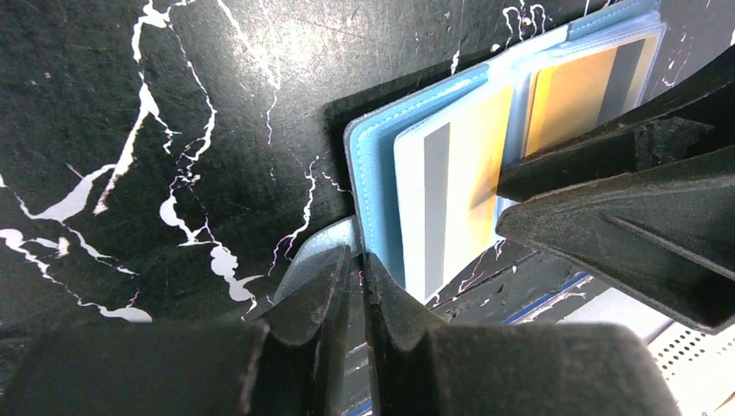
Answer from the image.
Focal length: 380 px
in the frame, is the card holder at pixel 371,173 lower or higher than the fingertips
In the frame, the card holder at pixel 371,173 appears higher than the fingertips.
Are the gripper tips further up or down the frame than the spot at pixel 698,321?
In the frame, the gripper tips appear further up.
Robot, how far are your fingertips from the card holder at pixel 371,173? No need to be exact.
That's about 4 centimetres.
